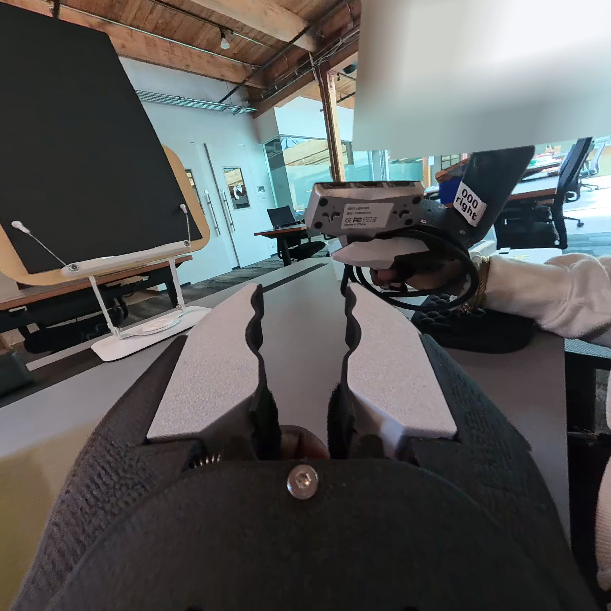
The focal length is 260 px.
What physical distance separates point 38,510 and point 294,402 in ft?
0.70

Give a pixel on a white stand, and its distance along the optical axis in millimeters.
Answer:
(140, 260), 479 millimeters

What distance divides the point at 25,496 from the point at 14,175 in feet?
1.47

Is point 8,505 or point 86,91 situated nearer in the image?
point 8,505

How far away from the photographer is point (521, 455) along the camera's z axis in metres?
0.06

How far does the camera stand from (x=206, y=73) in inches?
159.65

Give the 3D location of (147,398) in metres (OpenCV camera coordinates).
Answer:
(-0.043, 0.025, 0.070)

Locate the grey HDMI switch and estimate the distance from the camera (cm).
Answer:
(363,211), 21.5 cm

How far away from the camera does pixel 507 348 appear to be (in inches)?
10.44

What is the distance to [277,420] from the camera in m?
0.23

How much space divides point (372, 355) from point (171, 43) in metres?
5.51

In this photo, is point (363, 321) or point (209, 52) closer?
point (363, 321)

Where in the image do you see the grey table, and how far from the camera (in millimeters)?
(66, 413), 316 millimeters

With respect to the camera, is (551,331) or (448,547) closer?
(448,547)

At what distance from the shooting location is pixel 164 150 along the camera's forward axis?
55.1 cm

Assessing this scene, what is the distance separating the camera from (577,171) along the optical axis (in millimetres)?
1508

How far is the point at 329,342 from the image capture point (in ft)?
1.19

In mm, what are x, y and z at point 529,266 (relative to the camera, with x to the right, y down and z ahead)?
(241, -42, 276)

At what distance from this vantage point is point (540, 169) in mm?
2125

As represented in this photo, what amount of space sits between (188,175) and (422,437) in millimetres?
5585

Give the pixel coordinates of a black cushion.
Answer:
(463,327)
